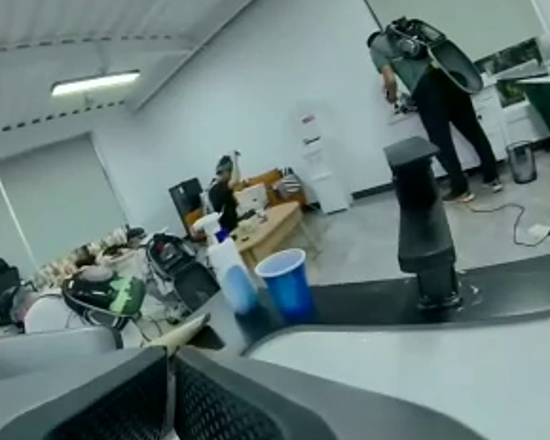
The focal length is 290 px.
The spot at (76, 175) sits 12.3 feet from the camera.
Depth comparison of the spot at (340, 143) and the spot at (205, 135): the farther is the spot at (205, 135).
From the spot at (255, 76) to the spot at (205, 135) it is 4.0 feet.
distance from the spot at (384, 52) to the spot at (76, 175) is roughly 14.3 feet
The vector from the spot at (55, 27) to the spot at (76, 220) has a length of 9.6 feet.
